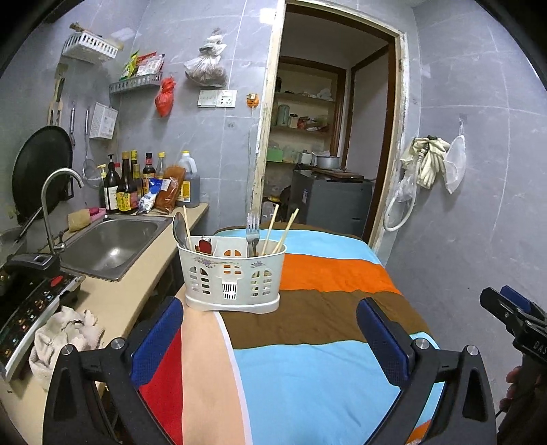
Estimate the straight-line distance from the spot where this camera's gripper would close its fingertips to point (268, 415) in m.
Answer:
0.195

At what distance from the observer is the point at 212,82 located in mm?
693

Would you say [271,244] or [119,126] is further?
[119,126]

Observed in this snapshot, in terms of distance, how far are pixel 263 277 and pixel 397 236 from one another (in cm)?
105.7

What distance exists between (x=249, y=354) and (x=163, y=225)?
1.864ft

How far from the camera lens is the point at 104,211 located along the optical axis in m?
0.706

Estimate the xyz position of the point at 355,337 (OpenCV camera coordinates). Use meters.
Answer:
(0.150, 0.175, 0.323)

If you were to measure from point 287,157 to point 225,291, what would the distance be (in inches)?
79.36

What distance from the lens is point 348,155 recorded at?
73.29 inches

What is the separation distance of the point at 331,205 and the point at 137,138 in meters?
1.261

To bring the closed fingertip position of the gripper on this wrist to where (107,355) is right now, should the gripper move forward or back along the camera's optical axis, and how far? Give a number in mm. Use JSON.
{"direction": "back", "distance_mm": 78}

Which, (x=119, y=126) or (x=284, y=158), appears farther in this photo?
(x=284, y=158)

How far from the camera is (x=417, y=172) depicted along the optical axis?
0.792 m

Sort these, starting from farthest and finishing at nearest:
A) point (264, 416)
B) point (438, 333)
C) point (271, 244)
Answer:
point (438, 333) > point (271, 244) > point (264, 416)

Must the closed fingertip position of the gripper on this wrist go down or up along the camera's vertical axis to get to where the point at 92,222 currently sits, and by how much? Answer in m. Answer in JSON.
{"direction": "up", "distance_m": 0.100}

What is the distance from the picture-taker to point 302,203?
4.969 feet

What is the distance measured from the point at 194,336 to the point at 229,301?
0.091 m

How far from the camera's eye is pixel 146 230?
2.333 feet

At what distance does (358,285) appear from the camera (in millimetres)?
489

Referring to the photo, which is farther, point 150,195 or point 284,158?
point 284,158

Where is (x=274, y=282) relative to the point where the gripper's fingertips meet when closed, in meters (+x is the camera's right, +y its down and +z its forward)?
(0.007, 0.042, 0.236)

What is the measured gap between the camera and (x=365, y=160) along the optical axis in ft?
5.034

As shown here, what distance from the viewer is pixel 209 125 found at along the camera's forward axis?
0.819m

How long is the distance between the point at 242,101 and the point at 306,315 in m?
0.875

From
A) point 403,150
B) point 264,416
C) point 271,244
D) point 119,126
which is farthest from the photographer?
point 403,150

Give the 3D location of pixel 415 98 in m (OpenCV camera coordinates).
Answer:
(0.804, -0.773, 0.757)

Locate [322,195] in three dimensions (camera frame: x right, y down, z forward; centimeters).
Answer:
(35.3, -28.8, 136.1)
